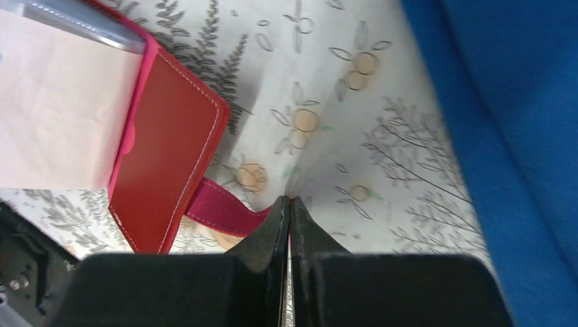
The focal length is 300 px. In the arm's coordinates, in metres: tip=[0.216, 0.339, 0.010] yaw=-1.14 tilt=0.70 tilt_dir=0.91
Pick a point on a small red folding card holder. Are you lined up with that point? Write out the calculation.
Small red folding card holder: at (177, 118)
Where the gripper would land if it went straight down: (294, 199)
Gap right in the image ≈ -0.044 m
Gap up in the image ≈ 0.043 m
Image right, in the arm's axes = (cos(yaw), sin(yaw)) = (cos(-1.14), sin(-1.14)) = (0.418, -0.909)
Image up, in the arm's axes = (-sin(yaw), cos(yaw)) = (0.909, 0.418)
Move = gap right * image right + gap up * image up = -0.044 * (0.418, -0.909) + 0.043 * (0.909, 0.418) = (0.021, 0.058) m
New position = tip + move = (0.216, 0.339) + (0.021, 0.058) = (0.237, 0.397) m
Distance to move = sqrt(0.021^2 + 0.058^2) = 0.062 m
Lined up (within 0.02 m)? 0.062 >= 0.02, so no
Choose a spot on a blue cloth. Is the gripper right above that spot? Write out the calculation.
Blue cloth: at (498, 44)
Where the gripper would land if it went straight down: (294, 199)
Gap right in the image ≈ 0.075 m
Gap up in the image ≈ 0.068 m
Image right, in the arm's axes = (cos(yaw), sin(yaw)) = (cos(-1.14), sin(-1.14)) = (0.418, -0.909)
Image up, in the arm's axes = (-sin(yaw), cos(yaw)) = (0.909, 0.418)
Move = gap right * image right + gap up * image up = 0.075 * (0.418, -0.909) + 0.068 * (0.909, 0.418) = (0.093, -0.040) m
New position = tip + move = (0.216, 0.339) + (0.093, -0.040) = (0.309, 0.299) m
Distance to move = sqrt(0.093^2 + (-0.040)^2) = 0.101 m
Lined up (within 0.02 m)? 0.101 >= 0.02, so no
